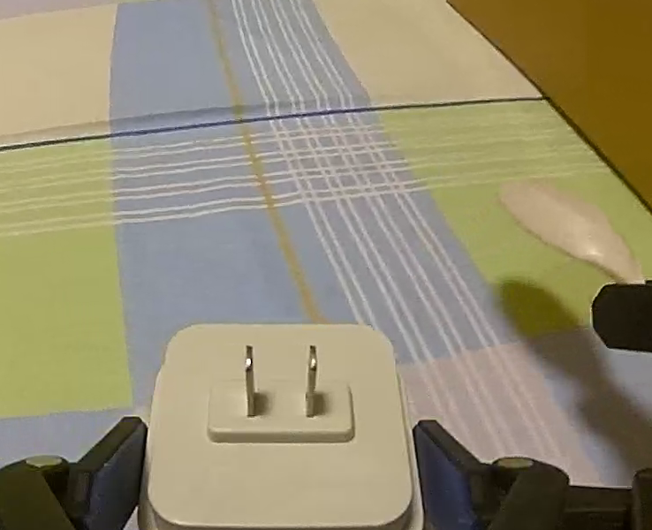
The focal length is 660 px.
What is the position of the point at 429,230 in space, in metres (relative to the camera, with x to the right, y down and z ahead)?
(0.046, -0.015, 0.290)

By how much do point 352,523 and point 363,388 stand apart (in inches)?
1.28

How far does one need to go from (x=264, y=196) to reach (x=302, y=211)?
0.020 metres

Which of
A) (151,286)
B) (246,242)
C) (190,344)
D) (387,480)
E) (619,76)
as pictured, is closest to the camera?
(387,480)

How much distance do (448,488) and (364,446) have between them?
0.069 ft

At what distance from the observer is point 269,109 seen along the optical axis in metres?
0.351

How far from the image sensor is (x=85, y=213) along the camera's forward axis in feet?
0.909

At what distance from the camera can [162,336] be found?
231 mm

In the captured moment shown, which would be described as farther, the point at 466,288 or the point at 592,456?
the point at 466,288

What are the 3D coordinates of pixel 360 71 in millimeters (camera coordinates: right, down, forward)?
(22, -119, 392)

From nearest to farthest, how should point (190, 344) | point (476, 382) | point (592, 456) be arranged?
point (190, 344) < point (592, 456) < point (476, 382)

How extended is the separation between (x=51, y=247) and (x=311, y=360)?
0.560ft

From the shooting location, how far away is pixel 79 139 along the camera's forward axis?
1.040 ft

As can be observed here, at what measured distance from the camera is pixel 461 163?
33.1 centimetres

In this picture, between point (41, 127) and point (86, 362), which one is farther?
point (41, 127)

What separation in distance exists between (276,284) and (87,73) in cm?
20.5

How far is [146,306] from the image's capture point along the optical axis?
0.792 feet

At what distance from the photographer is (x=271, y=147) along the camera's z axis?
12.83 inches

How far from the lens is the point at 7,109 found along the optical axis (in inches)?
13.12

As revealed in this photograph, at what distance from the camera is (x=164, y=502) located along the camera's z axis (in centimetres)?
11.7

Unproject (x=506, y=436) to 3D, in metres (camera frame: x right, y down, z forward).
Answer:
(0.062, 0.058, 0.212)

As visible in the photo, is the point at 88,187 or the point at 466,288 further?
the point at 88,187

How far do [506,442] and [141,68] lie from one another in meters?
0.296
